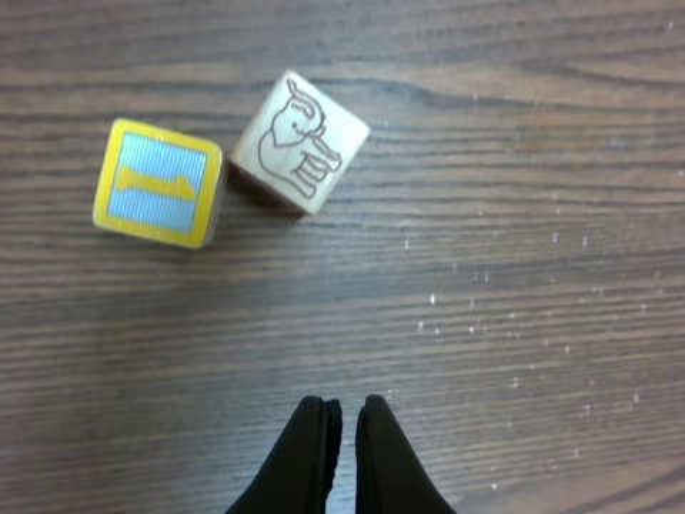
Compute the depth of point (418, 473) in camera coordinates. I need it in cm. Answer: 6.3 centimetres.
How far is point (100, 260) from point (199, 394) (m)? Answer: 0.056 metres.
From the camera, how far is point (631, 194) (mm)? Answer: 183 millimetres.
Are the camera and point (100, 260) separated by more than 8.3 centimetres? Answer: Yep.
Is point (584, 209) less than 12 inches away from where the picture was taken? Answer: Yep.
